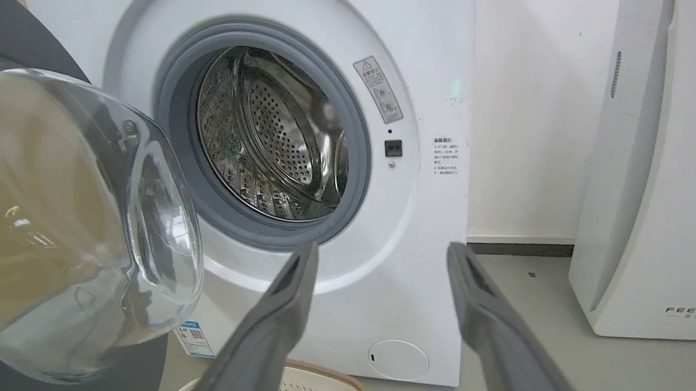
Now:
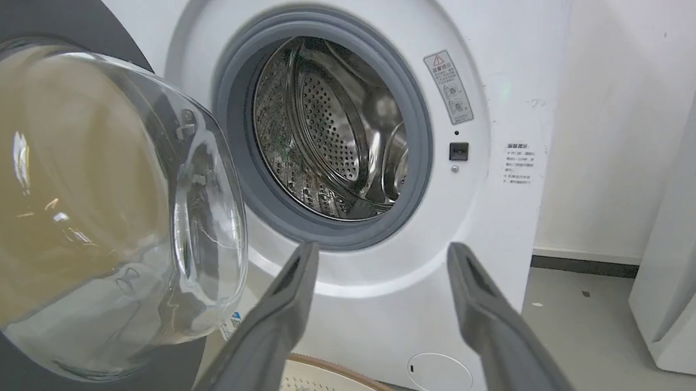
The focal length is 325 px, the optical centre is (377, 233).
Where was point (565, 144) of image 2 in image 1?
[502, 138]
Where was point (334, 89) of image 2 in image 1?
[281, 95]
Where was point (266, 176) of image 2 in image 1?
[215, 183]
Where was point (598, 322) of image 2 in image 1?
[543, 300]
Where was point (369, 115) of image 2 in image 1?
[317, 119]
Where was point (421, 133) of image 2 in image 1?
[358, 133]
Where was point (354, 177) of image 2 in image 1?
[308, 180]
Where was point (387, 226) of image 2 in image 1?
[336, 222]
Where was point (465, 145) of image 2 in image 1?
[398, 142]
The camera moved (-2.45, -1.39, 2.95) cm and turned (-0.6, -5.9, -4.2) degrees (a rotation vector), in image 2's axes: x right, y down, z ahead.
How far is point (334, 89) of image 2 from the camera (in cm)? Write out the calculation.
Same point in image 1: (281, 95)
Lens distortion: small
Without the rotation = (281, 95) rotated by (0.6, 5.9, 4.2) degrees = (326, 89)
Shift in x = 326 - 334 = -8 px, too small to triangulate
Depth by eye: about 78.9 cm
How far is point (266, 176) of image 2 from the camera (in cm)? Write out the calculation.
Same point in image 1: (215, 183)
Lens distortion: small
Without the rotation = (215, 183) rotated by (0.6, 5.9, 4.2) degrees = (259, 172)
Shift in x = 259 - 266 = -7 px, too small to triangulate
Depth by eye: about 57.7 cm
